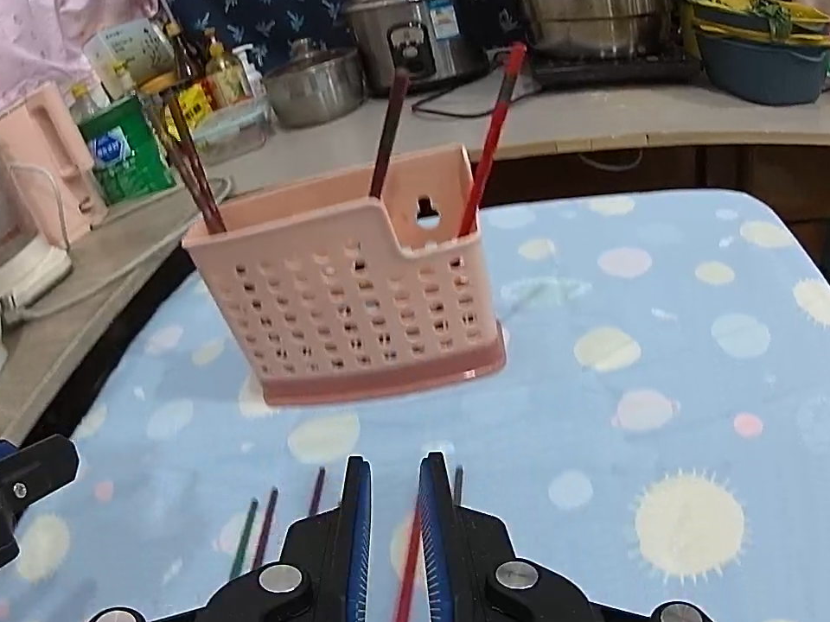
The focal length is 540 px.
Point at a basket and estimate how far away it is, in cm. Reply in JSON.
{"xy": [342, 294], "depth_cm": 33.7}
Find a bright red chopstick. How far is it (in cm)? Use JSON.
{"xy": [515, 52], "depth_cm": 29.0}
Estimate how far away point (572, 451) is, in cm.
30.0
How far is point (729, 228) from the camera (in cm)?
42.6
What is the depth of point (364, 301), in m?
0.336
